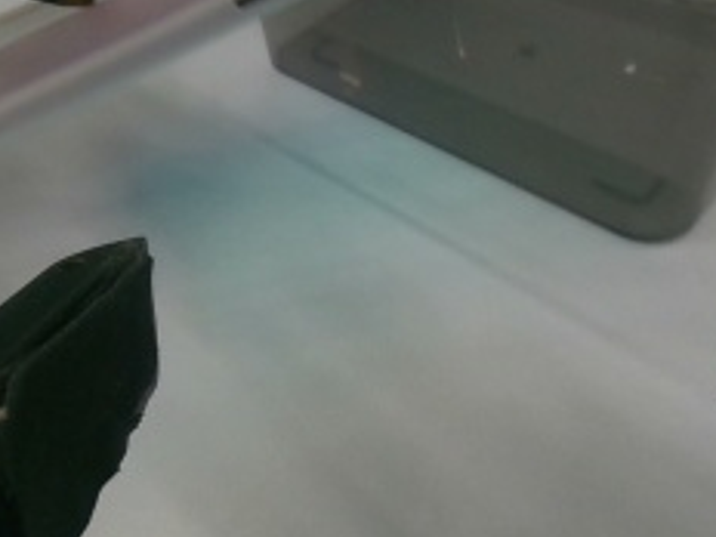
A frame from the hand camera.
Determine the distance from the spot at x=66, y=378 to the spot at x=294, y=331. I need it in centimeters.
17.2
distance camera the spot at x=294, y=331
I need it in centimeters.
24.2
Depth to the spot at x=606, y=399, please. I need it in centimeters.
21.2
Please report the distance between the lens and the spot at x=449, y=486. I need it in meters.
0.201
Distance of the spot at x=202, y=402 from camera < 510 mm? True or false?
true
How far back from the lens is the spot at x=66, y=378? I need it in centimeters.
7.0
